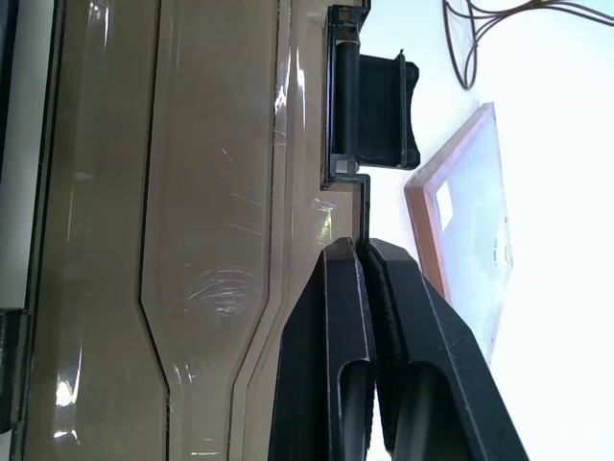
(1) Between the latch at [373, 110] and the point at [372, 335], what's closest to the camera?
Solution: the point at [372, 335]
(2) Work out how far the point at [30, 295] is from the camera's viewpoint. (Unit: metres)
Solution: 0.098 metres
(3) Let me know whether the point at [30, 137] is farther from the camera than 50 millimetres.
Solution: yes
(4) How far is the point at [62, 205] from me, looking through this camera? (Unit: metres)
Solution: 0.103 metres
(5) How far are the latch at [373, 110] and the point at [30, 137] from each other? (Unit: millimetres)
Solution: 91 millimetres
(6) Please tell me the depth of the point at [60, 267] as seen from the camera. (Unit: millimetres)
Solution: 102 millimetres
